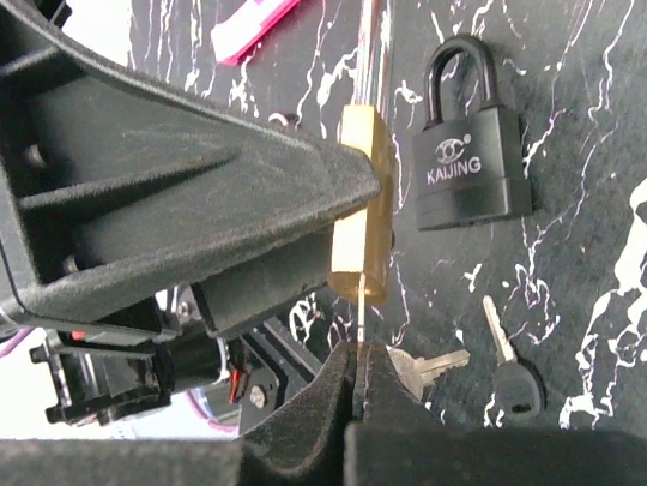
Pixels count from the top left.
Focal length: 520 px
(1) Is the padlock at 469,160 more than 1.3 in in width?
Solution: yes
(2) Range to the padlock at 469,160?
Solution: 9.1 in
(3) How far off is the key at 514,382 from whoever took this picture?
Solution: 10.2 in
